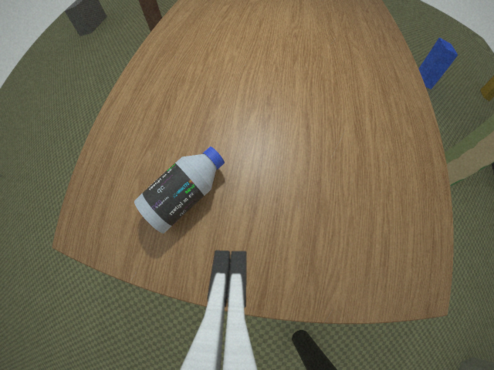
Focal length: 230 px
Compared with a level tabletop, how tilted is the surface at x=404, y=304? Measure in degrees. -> 0
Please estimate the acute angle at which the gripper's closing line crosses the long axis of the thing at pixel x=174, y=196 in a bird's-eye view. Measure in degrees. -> 45
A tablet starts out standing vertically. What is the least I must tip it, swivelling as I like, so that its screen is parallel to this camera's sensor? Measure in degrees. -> 71
